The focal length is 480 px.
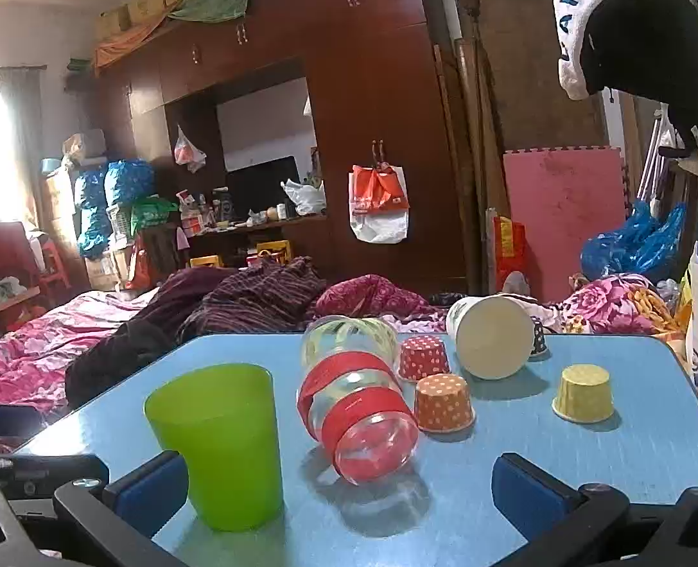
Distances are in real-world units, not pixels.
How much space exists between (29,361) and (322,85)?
2134mm

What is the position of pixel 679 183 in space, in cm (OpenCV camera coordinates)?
(116.4, -39.4, 137.7)

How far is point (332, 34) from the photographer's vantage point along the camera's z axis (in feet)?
8.343

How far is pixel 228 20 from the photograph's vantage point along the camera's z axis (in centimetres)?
277.7

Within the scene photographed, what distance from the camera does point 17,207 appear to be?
319.2 cm

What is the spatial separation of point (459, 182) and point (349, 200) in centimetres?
64.4

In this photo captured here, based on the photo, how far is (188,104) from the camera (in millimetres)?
3376

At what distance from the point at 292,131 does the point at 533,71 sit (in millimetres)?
1715

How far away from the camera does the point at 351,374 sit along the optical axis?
0.291 metres

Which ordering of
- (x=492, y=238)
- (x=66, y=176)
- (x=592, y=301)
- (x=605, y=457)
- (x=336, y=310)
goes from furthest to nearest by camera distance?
(x=66, y=176) > (x=492, y=238) > (x=336, y=310) > (x=592, y=301) > (x=605, y=457)

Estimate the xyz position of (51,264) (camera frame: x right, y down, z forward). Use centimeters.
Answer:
(-238.5, -22.3, 332.8)

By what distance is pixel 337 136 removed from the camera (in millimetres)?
2702

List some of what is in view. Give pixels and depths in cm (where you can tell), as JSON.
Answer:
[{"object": "white paper cup", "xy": [492, 335], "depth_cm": 38.5}, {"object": "clear red-banded cup", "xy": [357, 406]}]

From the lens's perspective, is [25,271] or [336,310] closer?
[336,310]

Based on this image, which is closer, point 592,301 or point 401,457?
point 401,457

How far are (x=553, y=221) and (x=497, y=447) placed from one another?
8.794 ft

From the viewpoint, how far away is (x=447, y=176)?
2502mm

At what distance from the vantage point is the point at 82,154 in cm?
339.7
